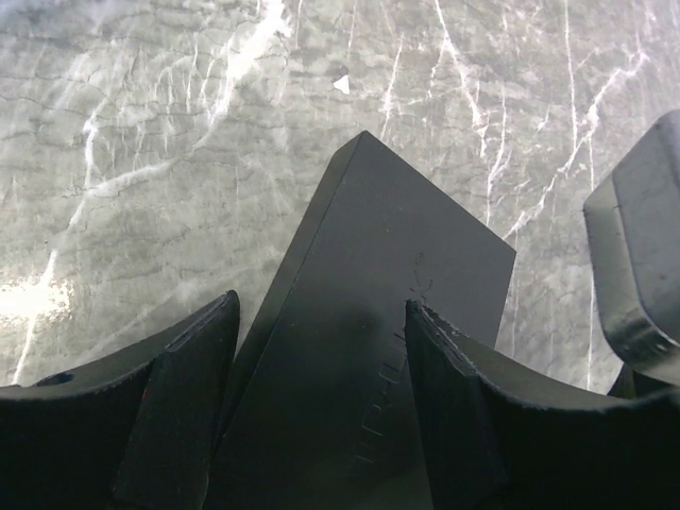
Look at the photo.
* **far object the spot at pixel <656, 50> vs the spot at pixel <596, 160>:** spot at pixel <656, 50>
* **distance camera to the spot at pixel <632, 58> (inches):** 14.9
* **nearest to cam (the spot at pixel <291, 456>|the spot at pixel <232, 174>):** spot at pixel <291, 456>
